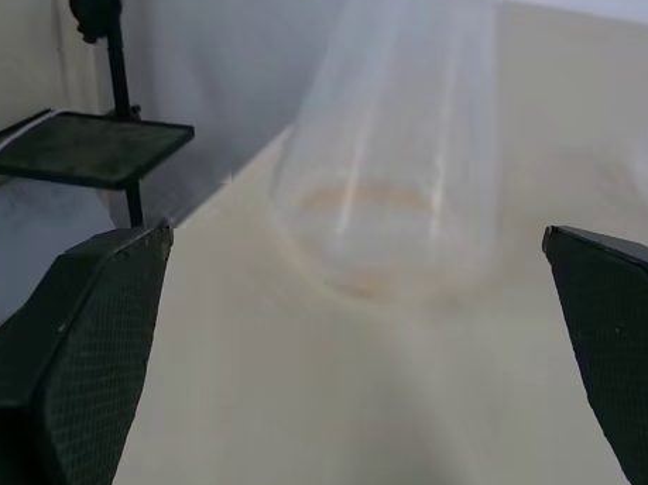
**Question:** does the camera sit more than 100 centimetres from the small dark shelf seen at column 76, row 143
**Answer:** No

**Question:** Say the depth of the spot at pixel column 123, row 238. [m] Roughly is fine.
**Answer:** 0.08 metres.

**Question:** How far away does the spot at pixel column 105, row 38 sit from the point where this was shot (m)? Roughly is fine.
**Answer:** It's 0.88 metres away.

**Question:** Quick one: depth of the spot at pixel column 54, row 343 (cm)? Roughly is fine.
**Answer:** Somewhere near 6 centimetres.

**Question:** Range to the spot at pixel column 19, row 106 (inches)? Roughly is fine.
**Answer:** Looks like 32 inches.

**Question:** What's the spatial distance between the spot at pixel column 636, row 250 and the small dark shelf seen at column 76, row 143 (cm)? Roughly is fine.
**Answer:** I'd say 82 centimetres.

